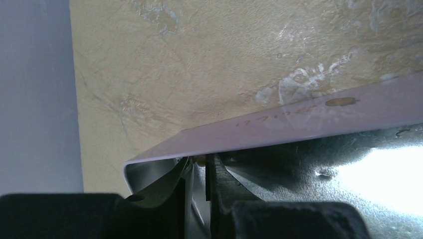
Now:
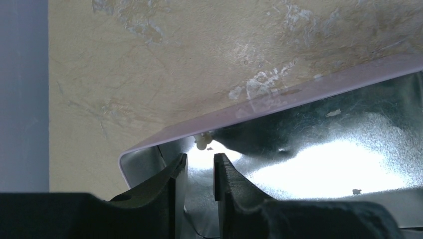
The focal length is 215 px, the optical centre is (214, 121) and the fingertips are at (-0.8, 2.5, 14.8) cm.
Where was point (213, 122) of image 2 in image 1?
[231, 138]
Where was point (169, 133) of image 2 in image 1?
[178, 143]
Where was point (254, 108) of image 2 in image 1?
[288, 117]
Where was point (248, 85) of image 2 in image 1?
[281, 86]
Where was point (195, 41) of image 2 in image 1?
[215, 28]
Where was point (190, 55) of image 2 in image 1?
[209, 46]
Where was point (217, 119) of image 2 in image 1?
[237, 133]
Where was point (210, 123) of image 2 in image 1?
[227, 138]
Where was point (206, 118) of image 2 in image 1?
[224, 129]
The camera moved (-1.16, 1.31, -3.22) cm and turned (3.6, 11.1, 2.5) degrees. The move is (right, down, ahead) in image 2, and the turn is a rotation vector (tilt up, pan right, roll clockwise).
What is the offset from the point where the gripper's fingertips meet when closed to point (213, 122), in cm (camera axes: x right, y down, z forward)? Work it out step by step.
Same point in image 1: (231, 138)
Lens distortion: small
Without the rotation = (231, 138) rotated by (-3.6, -11.1, -2.5) degrees = (190, 152)
Disparity in y = 152 - 122 = 30 px
Pixels from centre = 152 - 121 = 31 px
Depth = (focal length * move down - pixels from centre * move ahead) / disparity = (215 * 1.31 - 31 * (-3.22)) / 30 = (281.65 - (-99.82)) / 30 = 381.47 / 30 = 12.7 cm
Right of the camera = (x - centre x) * depth / focal length = (213 - 214) * 12.7 / 215 = -0.1 cm
Down from the camera = (y - centre y) * depth / focal length = (122 - 121) * 12.7 / 215 = 0.1 cm
From the fingertips = (right, down, depth) - fingertips = (-0.1, 0.1, 12.7) - (-0.8, 2.5, 14.8) = (0.7, -2.4, -2.1) cm
Between the fingers? no
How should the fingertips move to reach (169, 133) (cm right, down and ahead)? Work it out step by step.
Same point in image 1: (178, 143)
Lens distortion: small
Without the rotation = (178, 143) rotated by (-3.6, -11.1, -2.5) degrees = (134, 161)
Disparity in x = 134 - 169 = -35 px
Pixels from centre = 134 - 214 = -80 px
Depth = (focal length * move right - pixels from centre * move ahead) / disparity = (215 * (-1.16) - (-80) * (-3.22)) / (-35) = (-249.4 - 257.6) / (-35) = -507 / (-35) = 14.5 cm
Right of the camera = (x - centre x) * depth / focal length = (169 - 214) * 14.5 / 215 = -3.0 cm
Down from the camera = (y - centre y) * depth / focal length = (133 - 121) * 14.5 / 215 = 0.8 cm
From the fingertips = (right, down, depth) - fingertips = (-3.0, 0.8, 14.5) - (-0.8, 2.5, 14.8) = (-2.2, -1.7, -0.3) cm
Between the fingers? maybe
